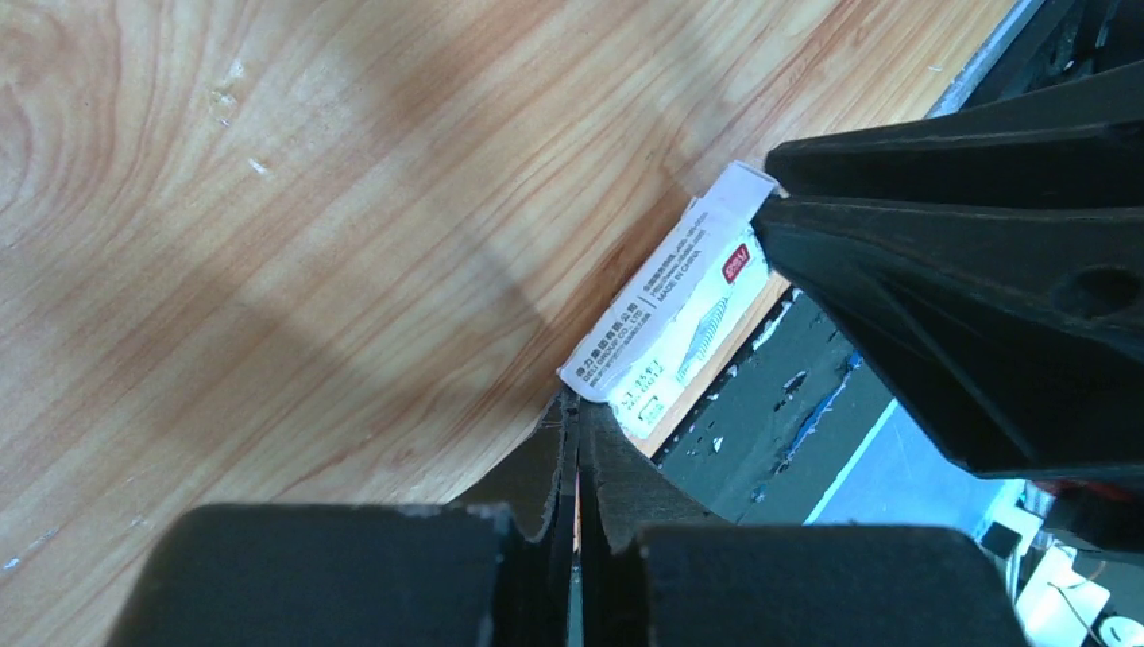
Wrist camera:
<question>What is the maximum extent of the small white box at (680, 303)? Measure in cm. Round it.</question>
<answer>6 centimetres.</answer>
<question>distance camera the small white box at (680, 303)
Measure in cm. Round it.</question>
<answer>13 centimetres.</answer>
